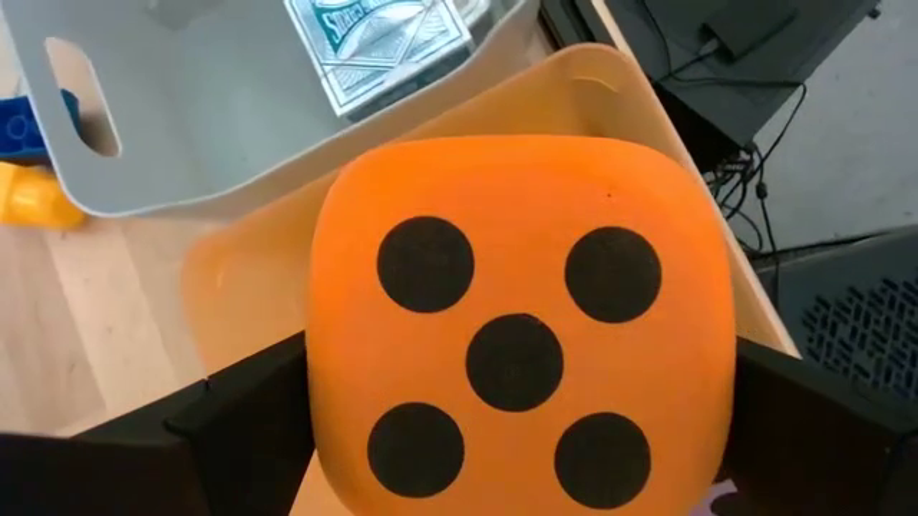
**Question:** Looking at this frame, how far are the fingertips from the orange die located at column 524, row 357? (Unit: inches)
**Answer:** 1.2

